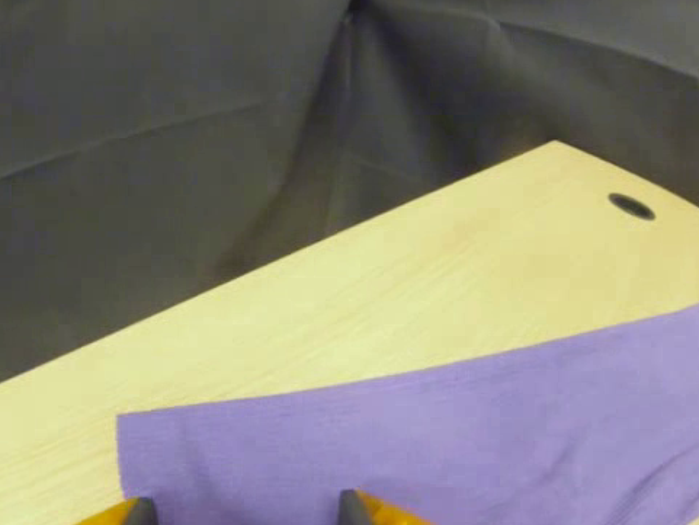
Is pixel x=131, y=471 more remote from the camera than pixel x=448, y=233?
Options: Yes | No
No
Measure the straight-line distance from pixel x=619, y=426 to pixel x=179, y=394.
Options: 99.7 cm | 45.5 cm | 20.7 cm
20.7 cm
I need to know which is nearer the camera, pixel x=600, y=205 or pixel x=619, y=426.
Options: pixel x=600, y=205 | pixel x=619, y=426
pixel x=619, y=426
I want to know how far pixel x=566, y=377 is from the camera.
Options: 20.7 cm | 35.7 cm
20.7 cm
Straight-line distance, pixel x=301, y=413 to pixel x=131, y=471?
Options: 6.9 cm | 11.5 cm | 2.5 cm | 4.2 cm
6.9 cm
Given 8 cm, is pixel x=301, y=413 nearer the camera than that?
Options: Yes | No
No
